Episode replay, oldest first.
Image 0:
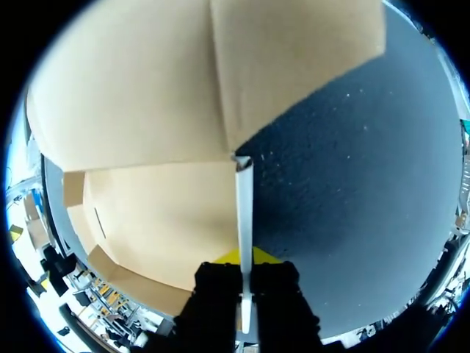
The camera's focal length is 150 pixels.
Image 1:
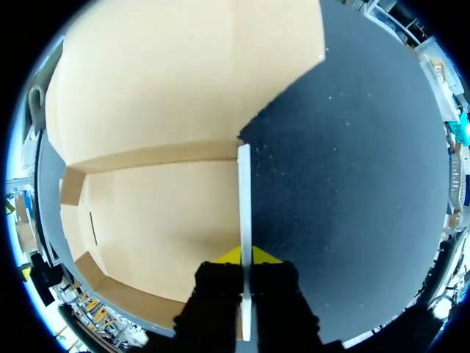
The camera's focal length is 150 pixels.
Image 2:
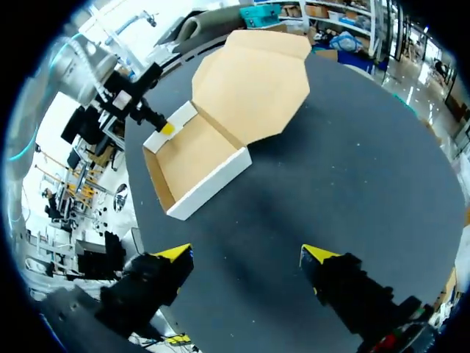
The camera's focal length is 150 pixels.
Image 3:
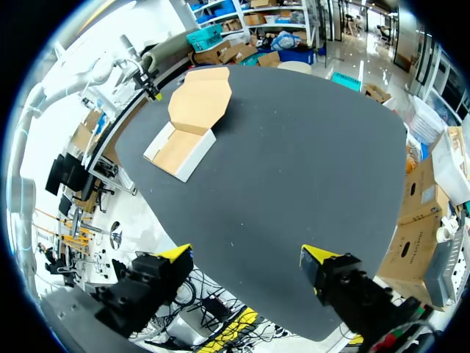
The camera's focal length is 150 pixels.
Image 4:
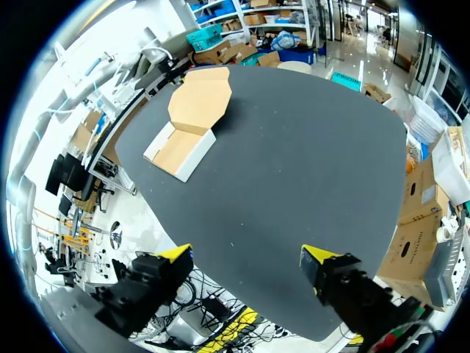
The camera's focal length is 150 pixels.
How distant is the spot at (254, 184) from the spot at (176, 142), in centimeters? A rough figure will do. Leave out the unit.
30
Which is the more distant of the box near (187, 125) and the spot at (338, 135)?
box near (187, 125)
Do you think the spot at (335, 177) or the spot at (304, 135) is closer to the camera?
spot at (335, 177)
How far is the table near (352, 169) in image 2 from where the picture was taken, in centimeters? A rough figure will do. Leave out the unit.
19
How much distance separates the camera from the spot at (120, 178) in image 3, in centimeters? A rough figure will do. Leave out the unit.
157
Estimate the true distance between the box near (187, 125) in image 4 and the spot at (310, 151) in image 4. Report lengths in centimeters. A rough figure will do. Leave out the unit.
34
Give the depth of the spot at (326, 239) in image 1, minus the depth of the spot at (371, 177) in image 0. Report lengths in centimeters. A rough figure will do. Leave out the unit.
2
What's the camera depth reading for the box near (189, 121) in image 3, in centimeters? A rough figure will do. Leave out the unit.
39
